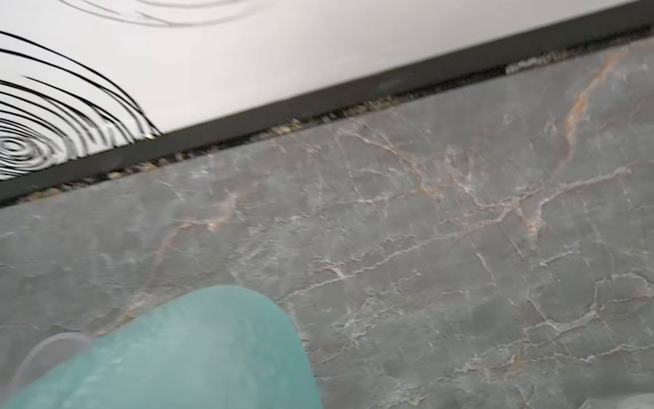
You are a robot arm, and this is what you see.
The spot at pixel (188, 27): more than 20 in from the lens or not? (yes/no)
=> No.
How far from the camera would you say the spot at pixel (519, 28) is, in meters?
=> 0.357 m.
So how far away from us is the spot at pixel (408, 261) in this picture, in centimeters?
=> 32.7 cm.
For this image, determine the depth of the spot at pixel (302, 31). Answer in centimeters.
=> 34.4 cm.
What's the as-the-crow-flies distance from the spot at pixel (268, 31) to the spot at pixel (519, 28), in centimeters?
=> 19.4 cm.
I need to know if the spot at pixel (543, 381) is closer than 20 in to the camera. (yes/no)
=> Yes.
